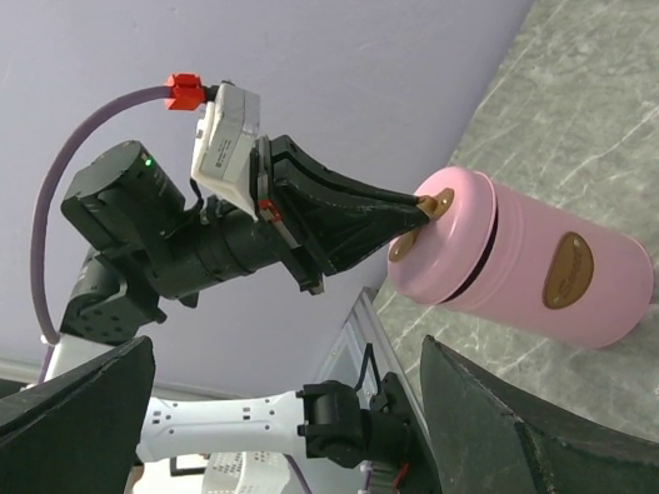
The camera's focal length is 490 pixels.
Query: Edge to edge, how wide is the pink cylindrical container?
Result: 9.2 centimetres
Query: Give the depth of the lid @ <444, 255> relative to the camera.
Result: 34.2 centimetres
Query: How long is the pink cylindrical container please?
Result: 19.1 centimetres
